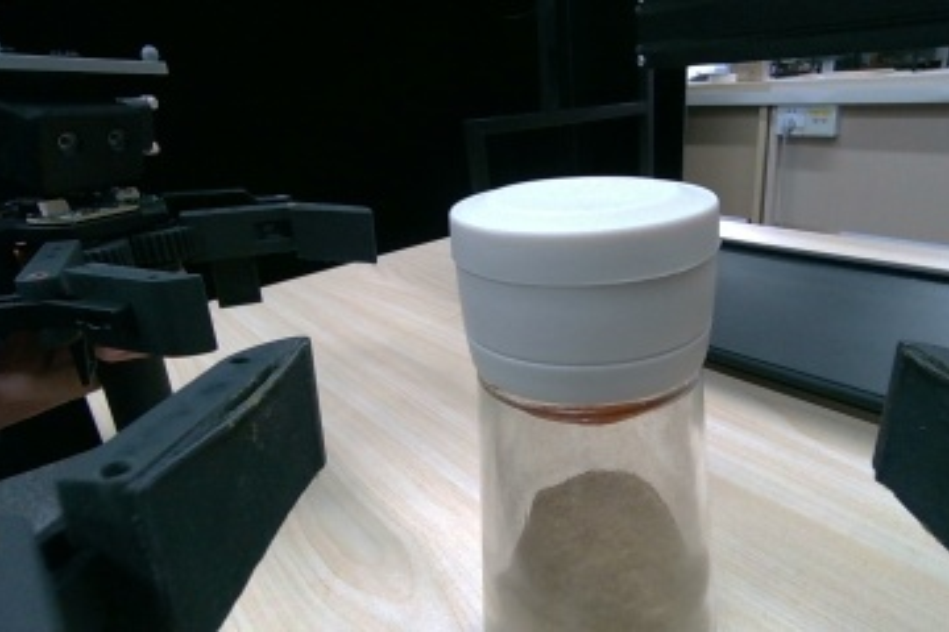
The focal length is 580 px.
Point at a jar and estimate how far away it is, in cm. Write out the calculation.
Position in the image: (591, 435)
Endpoints: (478, 404), (702, 404)
Size in the image = 702 − 478 = 224 px
True size ≈ 4.8 cm
Depth = focal length × true size / size in the image = 580 × 4.8 / 224 = 12.4 cm
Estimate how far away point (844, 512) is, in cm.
22.5
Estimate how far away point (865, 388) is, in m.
0.297
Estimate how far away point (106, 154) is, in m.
0.221
